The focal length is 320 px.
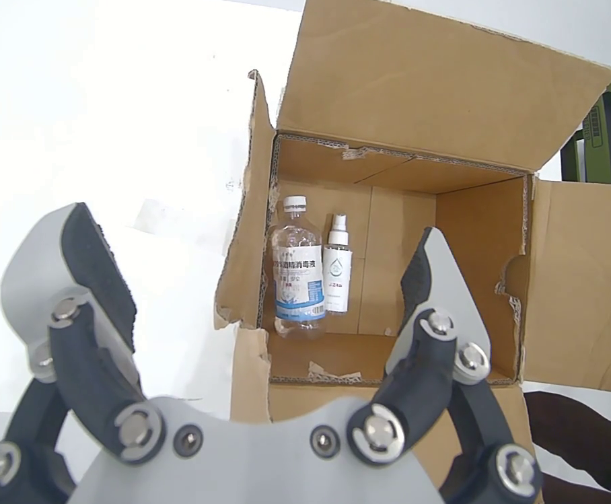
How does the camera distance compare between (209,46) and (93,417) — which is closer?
(93,417)

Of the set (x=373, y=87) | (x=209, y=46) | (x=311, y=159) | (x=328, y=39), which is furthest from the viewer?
(x=209, y=46)

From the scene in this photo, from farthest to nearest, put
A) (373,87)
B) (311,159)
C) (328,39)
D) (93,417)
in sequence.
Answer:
(311,159) → (373,87) → (328,39) → (93,417)

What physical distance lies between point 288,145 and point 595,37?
2102 mm

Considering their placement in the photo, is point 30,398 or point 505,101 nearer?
point 30,398

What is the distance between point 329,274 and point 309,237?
6.7 centimetres

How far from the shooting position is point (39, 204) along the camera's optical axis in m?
0.368

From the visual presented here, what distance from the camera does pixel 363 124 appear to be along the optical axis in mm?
305

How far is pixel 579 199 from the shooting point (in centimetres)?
37.8

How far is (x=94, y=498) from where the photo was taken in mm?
50

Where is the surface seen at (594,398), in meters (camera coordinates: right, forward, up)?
(1.213, 1.474, -0.614)

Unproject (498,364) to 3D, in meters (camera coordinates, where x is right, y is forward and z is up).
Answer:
(0.221, 0.407, -0.128)

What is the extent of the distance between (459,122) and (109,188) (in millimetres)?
421

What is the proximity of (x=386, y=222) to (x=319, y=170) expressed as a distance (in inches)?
5.88

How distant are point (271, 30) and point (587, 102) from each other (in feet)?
1.303

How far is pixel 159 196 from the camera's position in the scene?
413 millimetres

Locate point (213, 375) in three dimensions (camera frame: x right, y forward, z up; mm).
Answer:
(-126, 445, -170)

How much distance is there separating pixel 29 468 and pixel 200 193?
0.400 metres

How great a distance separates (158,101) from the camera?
405mm

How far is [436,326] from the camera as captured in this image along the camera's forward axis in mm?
86

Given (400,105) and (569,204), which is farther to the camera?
(569,204)

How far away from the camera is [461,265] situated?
476mm

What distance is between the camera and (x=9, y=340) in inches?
14.41
